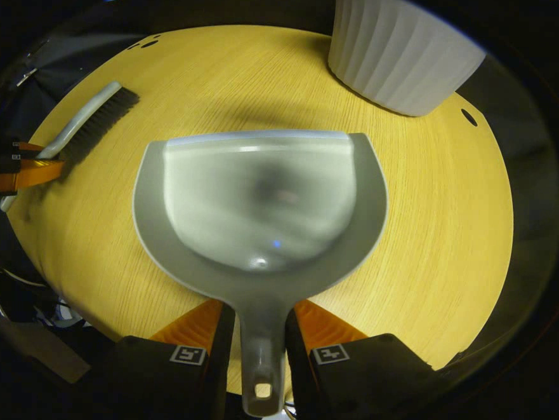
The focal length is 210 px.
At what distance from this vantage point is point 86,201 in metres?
0.155

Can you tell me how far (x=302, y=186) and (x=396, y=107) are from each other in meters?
0.183

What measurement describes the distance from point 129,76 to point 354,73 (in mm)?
378

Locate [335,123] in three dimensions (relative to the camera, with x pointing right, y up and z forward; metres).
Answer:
(0.061, 0.102, 0.192)

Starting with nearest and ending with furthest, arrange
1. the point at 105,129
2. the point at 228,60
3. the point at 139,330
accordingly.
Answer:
the point at 139,330, the point at 105,129, the point at 228,60

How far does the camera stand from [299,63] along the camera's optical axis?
0.222 metres

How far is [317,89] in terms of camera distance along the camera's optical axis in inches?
8.10

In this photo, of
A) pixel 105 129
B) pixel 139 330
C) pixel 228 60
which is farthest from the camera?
pixel 228 60

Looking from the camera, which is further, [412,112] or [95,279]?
[412,112]

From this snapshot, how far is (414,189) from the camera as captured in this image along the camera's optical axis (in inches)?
7.03

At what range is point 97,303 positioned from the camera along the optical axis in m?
0.128

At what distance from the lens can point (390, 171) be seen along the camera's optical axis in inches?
7.16

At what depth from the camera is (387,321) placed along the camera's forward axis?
0.475 ft

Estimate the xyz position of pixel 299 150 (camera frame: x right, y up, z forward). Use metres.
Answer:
(0.018, 0.057, 0.166)

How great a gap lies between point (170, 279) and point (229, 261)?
0.057 m

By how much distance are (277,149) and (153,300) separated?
188 mm

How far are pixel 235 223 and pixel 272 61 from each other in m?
0.265

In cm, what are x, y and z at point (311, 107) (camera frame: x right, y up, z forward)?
(3.8, 12.7, 19.6)

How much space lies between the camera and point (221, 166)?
162 mm

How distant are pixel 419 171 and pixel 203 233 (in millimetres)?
231

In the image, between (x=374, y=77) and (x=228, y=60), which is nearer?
(x=374, y=77)

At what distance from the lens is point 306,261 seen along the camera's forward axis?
6.01 inches

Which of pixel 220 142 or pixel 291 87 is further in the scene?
pixel 291 87
